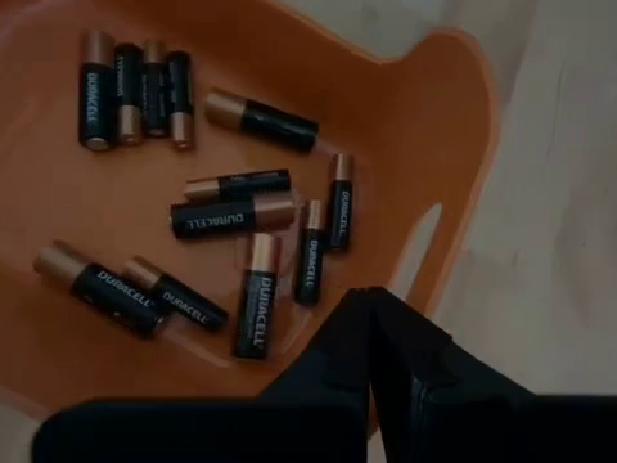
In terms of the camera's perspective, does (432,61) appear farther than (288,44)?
No

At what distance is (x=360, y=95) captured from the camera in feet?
0.575

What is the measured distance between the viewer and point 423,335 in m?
0.076

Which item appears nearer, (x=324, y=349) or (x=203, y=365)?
(x=324, y=349)

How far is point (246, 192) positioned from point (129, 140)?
0.054 m

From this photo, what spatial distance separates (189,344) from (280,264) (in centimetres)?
4.9

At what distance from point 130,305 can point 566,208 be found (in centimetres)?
21.3

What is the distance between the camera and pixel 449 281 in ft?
0.636

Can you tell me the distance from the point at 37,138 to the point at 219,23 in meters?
0.090

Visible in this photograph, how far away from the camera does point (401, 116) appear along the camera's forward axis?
0.166m

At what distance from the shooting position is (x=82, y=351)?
145 mm

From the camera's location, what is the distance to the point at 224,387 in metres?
0.162

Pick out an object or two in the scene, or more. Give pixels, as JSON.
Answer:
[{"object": "orange bin", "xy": [455, 153]}]

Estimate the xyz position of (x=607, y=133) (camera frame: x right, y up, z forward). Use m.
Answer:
(0.170, 0.056, 0.229)

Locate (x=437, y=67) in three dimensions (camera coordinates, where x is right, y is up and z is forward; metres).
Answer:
(0.044, 0.056, 0.141)

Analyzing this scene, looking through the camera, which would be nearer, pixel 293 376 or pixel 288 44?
pixel 293 376

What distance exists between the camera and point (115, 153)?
0.180 meters

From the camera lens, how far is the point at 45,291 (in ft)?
0.533
